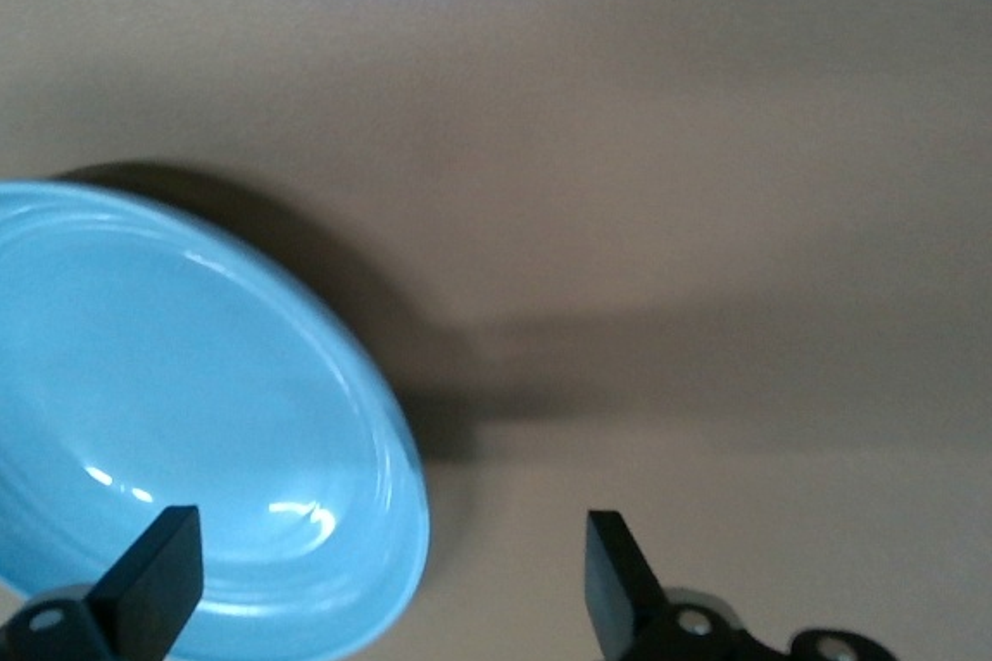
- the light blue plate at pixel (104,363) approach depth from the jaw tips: 61 mm.
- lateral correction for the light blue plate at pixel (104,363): Left.
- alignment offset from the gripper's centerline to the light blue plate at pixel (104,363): Left by 101 mm and up by 27 mm.
